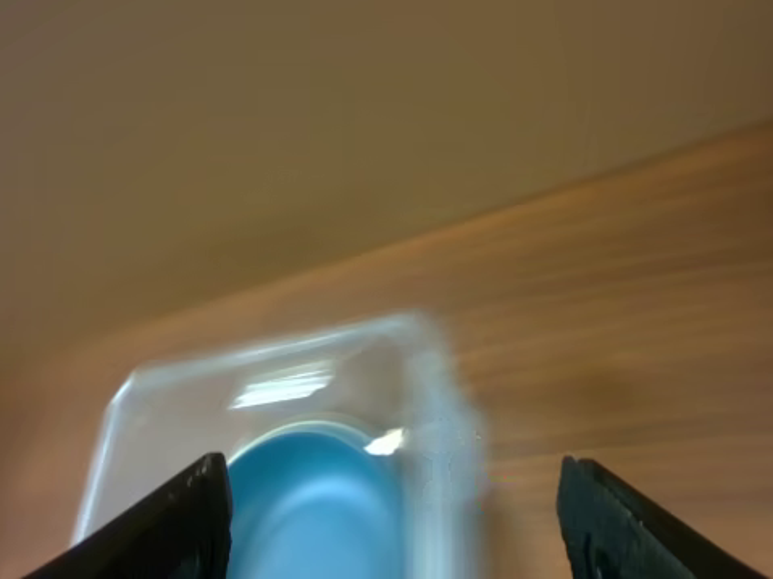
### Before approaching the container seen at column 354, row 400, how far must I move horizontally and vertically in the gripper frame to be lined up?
The sideways and vertical offset from the gripper's axis to the container seen at column 354, row 400 is 0.050 meters left and 0.210 meters down.

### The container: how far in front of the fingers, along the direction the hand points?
The container lies ahead of the gripper tips, along the gripper axis, by 0.304 meters.

